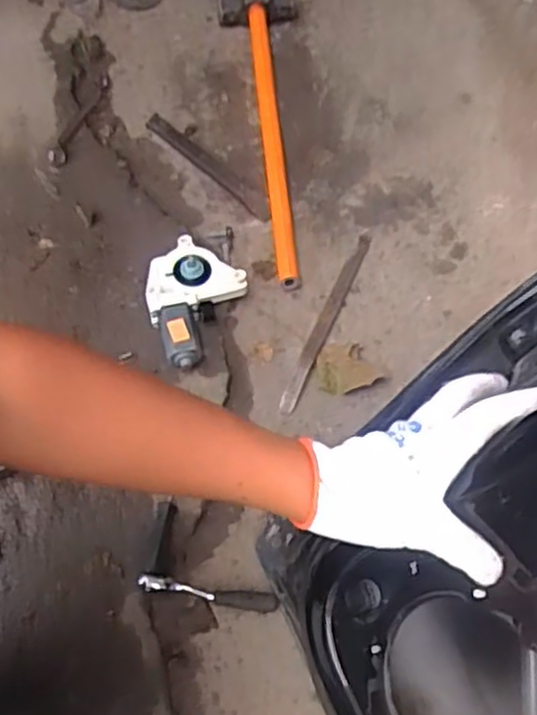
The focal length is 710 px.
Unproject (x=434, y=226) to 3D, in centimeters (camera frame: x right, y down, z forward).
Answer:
(20.1, -14.7, 93.1)

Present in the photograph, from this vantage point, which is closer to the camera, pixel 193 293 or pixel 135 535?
pixel 135 535

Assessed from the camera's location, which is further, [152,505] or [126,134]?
[126,134]

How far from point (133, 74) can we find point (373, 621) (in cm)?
80.5

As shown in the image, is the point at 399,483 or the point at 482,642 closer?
the point at 399,483

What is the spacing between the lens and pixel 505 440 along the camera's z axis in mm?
461

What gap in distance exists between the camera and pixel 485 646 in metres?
0.572

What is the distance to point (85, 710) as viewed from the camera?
0.648 metres

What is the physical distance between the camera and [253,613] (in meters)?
0.717

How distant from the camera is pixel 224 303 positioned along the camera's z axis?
0.889 metres

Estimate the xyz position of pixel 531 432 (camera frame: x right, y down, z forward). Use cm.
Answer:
(16.4, 5.1, 45.1)

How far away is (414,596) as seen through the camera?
0.511 m

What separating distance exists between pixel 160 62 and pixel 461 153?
41.6 centimetres

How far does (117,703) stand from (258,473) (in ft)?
1.225

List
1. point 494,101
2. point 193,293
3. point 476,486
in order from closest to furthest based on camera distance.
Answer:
point 476,486, point 193,293, point 494,101

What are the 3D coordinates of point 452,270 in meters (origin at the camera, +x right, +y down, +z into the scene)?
(0.220, -0.093, 0.908)

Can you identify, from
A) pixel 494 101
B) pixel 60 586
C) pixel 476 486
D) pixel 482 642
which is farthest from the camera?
pixel 494 101

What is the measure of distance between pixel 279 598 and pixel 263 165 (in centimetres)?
55.6

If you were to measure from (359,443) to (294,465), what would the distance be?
0.065 m

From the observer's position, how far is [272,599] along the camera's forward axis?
0.713 m

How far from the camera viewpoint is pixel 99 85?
1018mm

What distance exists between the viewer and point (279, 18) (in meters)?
1.033

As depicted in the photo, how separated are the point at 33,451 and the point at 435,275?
0.618 metres
